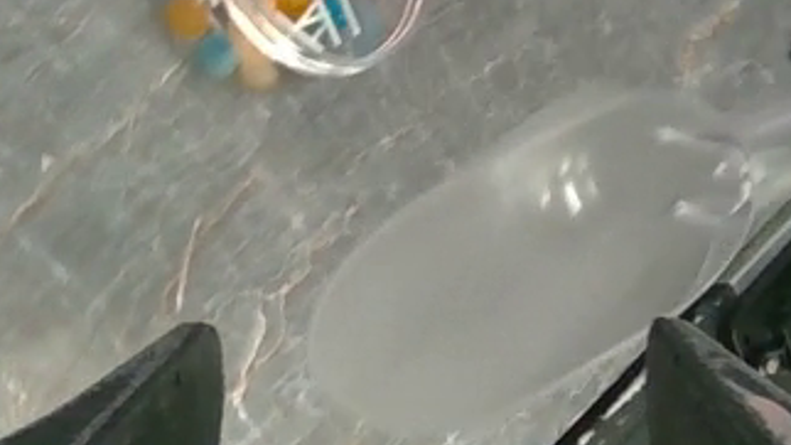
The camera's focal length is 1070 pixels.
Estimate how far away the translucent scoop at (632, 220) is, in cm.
26.3
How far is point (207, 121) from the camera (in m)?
0.378
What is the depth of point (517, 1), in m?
0.487
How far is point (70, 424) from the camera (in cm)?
10.2
